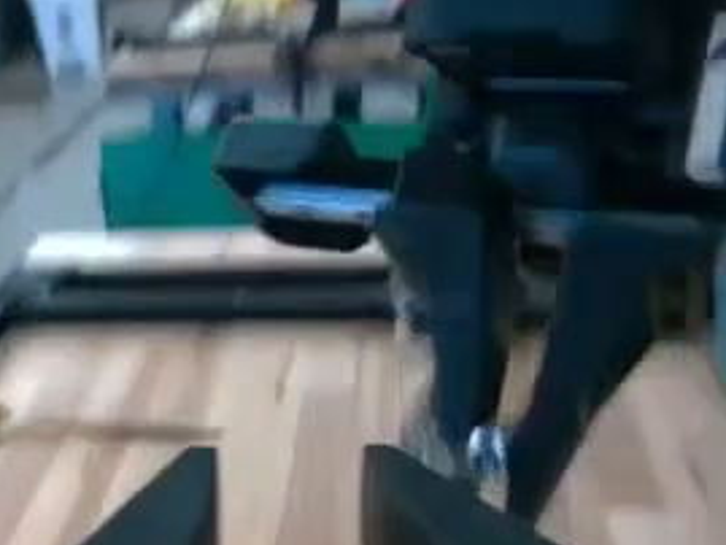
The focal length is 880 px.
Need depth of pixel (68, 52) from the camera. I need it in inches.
About 202.8 in
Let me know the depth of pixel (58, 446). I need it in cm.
About 51.9 cm
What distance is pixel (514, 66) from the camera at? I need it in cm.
About 20.9 cm
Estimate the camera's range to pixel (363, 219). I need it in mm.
About 263 mm
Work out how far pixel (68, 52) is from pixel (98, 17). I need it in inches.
About 10.8 in
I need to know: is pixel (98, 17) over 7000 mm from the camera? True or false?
False
